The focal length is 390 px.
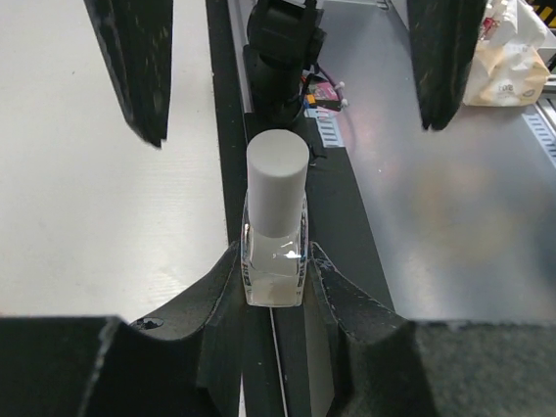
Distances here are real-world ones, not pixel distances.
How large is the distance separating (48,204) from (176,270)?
154 millimetres

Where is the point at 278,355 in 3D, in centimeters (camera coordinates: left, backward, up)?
(0.0, -36.6, -14.0)

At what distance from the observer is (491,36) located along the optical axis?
0.577 m

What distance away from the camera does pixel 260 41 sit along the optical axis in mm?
421

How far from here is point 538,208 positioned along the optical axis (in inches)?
20.92

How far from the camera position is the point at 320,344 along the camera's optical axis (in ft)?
0.292

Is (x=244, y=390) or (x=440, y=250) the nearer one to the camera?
(x=244, y=390)

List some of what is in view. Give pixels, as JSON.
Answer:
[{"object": "small clear bottle", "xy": [277, 230]}]

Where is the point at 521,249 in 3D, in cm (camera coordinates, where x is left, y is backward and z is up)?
(-31.3, -48.7, -5.2)

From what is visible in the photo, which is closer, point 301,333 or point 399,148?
point 301,333

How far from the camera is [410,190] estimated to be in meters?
0.503

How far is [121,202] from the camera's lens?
41.7cm

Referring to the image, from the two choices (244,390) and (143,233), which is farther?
(143,233)

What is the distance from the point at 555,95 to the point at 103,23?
83.5cm

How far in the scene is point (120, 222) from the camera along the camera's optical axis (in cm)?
40.3

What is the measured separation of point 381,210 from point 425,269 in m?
0.087

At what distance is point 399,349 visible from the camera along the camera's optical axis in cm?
4.2

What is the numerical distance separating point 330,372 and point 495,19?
793 millimetres
